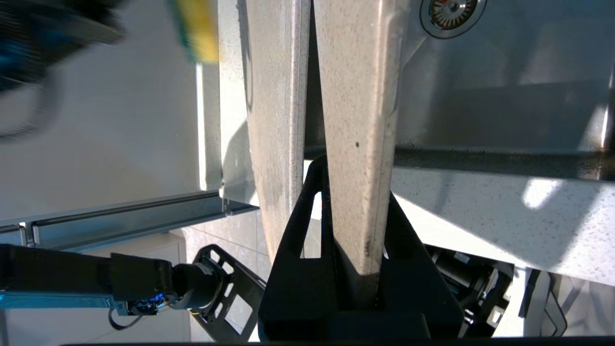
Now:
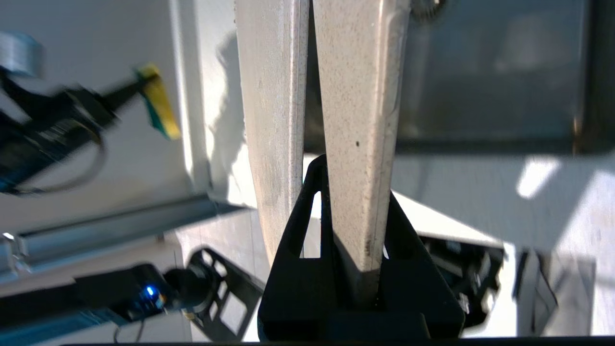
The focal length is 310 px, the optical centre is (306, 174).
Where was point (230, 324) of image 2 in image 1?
[234, 324]
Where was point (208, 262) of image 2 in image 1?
[216, 260]
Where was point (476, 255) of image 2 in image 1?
[485, 270]
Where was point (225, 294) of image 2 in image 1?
[231, 293]
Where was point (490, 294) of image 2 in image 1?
[497, 311]
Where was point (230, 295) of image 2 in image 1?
[236, 294]
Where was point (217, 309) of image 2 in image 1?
[222, 308]
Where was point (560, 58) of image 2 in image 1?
[590, 74]
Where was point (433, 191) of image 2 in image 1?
[452, 205]
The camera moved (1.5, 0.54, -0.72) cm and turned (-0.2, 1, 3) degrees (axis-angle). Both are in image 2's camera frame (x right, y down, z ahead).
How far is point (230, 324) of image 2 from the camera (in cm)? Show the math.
Match in image 1: (234, 324)
Lens distortion: small
Without the rotation = (234, 324) rotated by (0.2, -1, -3) degrees = (236, 327)
Shift in x = 236 − 230 = 6 px, too small to triangulate
Depth ≈ 61.5 cm
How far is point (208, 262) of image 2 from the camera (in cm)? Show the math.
Match in image 1: (216, 260)
Lens distortion: small
Without the rotation = (216, 260) rotated by (0.2, -1, -3) degrees = (215, 264)
Shift in x = 215 − 208 = 7 px, too small to triangulate
Depth ≈ 67.6 cm
